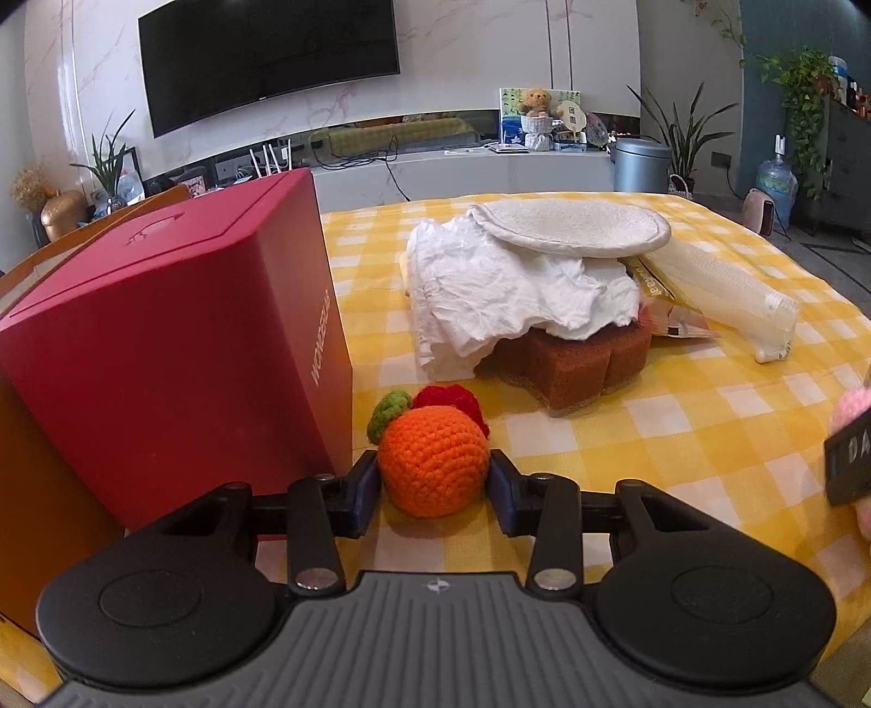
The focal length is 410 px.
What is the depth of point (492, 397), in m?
0.197
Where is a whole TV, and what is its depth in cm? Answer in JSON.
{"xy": [213, 58], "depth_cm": 114.4}
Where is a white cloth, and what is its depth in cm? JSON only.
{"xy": [564, 227], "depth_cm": 21.2}
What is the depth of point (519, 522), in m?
0.098
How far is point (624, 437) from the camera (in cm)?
16.8
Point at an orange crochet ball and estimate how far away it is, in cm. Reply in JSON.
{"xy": [434, 453], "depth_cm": 11.9}
